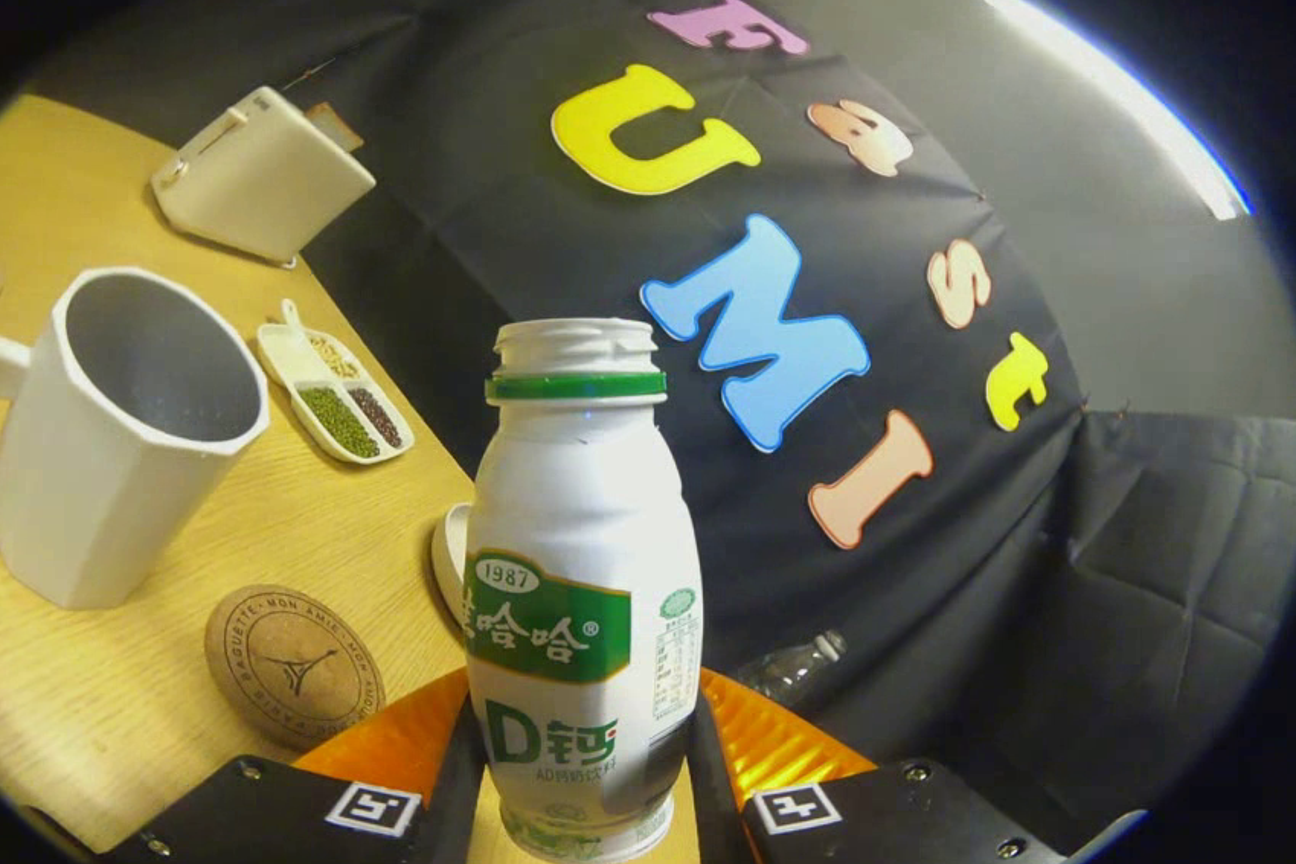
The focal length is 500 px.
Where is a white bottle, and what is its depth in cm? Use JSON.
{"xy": [580, 579], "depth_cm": 9.1}
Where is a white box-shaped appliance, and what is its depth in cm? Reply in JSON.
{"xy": [261, 176], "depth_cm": 30.3}
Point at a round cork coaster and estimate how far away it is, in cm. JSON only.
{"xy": [295, 668], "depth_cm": 17.6}
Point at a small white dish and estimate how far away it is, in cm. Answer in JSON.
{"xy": [336, 396], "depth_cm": 39.5}
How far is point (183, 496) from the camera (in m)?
0.103
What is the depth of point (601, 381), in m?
0.093
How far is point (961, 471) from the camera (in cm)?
87.4
